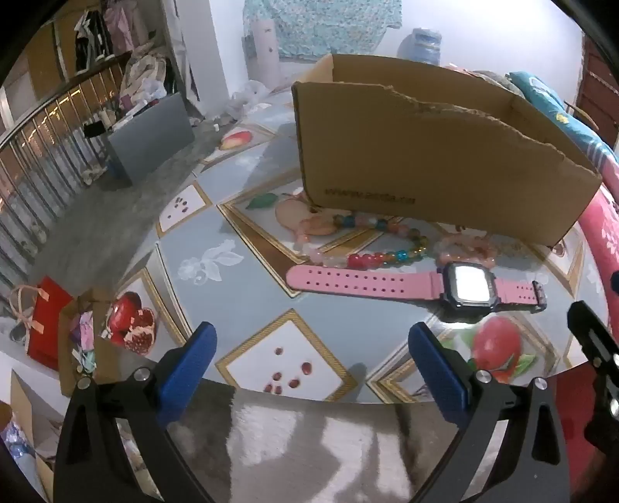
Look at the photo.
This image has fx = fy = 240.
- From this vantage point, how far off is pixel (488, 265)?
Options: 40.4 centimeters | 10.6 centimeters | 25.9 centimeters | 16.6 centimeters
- 16.6 centimeters
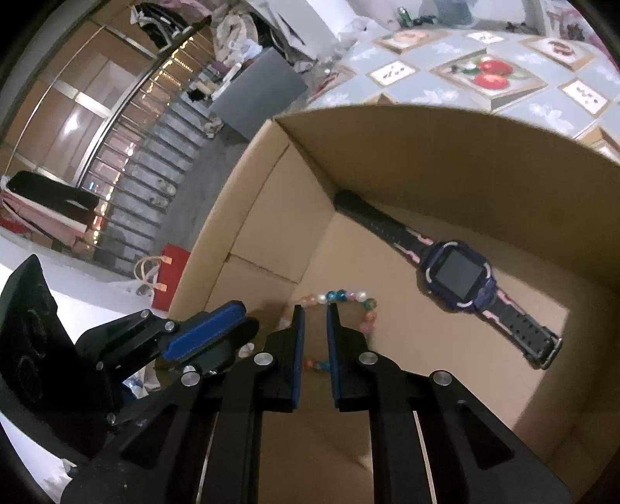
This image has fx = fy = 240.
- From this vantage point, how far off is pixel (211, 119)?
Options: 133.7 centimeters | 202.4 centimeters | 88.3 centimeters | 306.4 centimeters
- 202.4 centimeters
